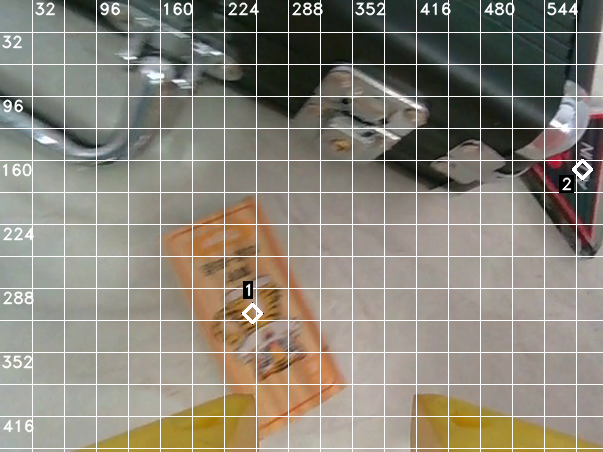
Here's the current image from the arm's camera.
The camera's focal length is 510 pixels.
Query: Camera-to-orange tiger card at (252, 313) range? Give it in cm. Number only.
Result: 13.8
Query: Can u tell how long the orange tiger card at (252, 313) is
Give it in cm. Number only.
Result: 5.8
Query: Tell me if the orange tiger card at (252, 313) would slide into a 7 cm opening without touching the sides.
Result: Yes
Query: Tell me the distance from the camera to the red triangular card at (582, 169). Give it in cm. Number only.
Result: 20.3
